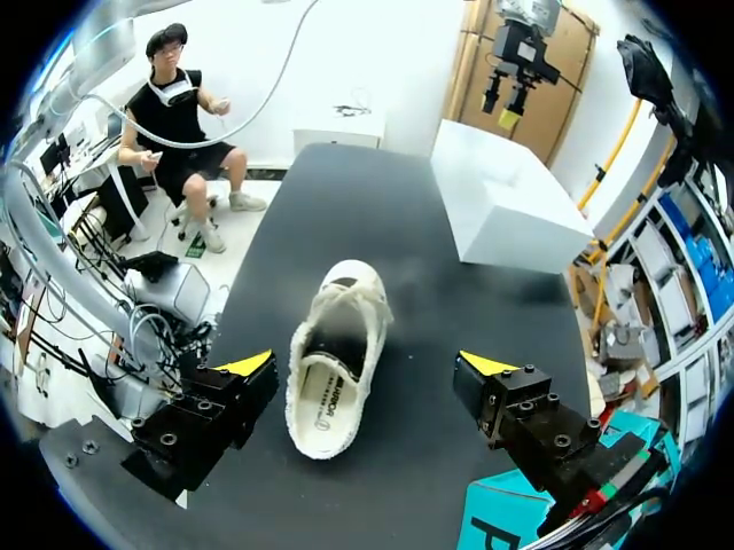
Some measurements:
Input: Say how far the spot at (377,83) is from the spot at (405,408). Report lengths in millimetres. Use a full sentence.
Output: Between the spot at (377,83) and the spot at (405,408), the distance is 1481 mm.
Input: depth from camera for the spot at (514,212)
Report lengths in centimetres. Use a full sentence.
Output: In this image, the depth of the spot at (514,212) is roughly 32.1 cm.
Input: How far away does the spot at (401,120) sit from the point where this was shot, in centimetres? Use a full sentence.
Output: The spot at (401,120) sits 125.6 cm from the camera.
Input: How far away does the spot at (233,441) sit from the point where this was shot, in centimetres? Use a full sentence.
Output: The spot at (233,441) sits 6.2 cm from the camera.
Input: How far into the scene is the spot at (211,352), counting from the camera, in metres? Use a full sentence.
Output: In camera coordinates, the spot at (211,352) has a depth of 0.278 m.
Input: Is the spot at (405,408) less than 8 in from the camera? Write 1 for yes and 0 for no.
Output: 0
